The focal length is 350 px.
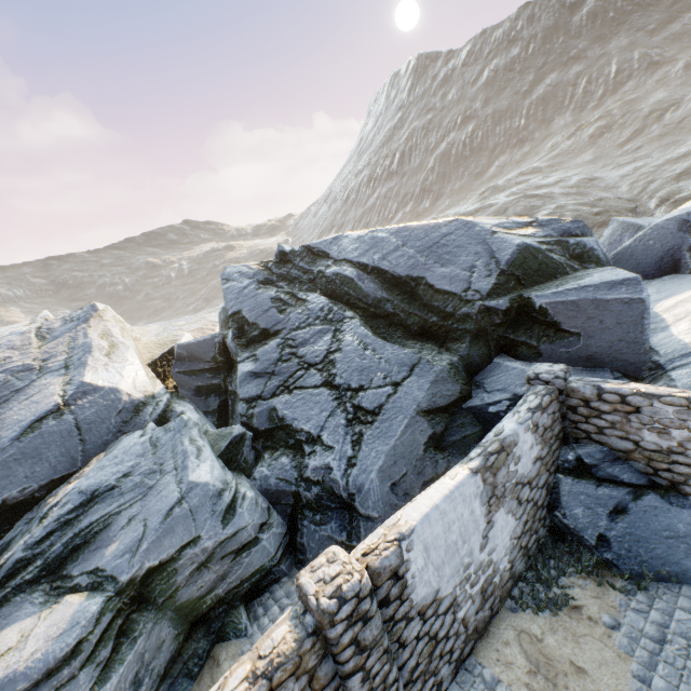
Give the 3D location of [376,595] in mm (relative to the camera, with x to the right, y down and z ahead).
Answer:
(383, 3114, 4305)

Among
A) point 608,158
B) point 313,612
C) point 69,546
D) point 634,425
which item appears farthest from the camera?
point 608,158

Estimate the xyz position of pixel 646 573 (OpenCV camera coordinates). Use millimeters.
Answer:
(5239, 3979, 6020)

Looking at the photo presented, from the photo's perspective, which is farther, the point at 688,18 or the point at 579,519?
the point at 688,18

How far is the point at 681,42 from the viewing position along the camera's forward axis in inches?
1999

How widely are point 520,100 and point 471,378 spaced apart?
252 feet

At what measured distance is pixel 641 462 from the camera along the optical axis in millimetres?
6578

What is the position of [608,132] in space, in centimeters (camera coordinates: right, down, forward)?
(3455, -2802, 4541)

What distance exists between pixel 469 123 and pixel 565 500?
81543 mm

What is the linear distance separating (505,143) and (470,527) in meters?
74.8

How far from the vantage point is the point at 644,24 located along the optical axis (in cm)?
5588

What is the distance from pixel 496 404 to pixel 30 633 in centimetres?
1010

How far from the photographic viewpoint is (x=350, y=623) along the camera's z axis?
153 inches

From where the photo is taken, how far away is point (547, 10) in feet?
218

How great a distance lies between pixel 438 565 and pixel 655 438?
4.70 meters

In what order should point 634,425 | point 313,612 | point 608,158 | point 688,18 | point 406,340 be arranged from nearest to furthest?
point 313,612 < point 634,425 < point 406,340 < point 608,158 < point 688,18

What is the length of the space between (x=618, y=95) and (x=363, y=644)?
7526cm

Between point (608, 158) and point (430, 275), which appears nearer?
point (430, 275)

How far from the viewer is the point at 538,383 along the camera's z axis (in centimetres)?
731

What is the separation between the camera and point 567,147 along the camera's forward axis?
49031 mm

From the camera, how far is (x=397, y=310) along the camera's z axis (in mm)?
11016

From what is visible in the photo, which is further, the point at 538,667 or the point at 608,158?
the point at 608,158

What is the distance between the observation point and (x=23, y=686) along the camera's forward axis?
16.3 feet
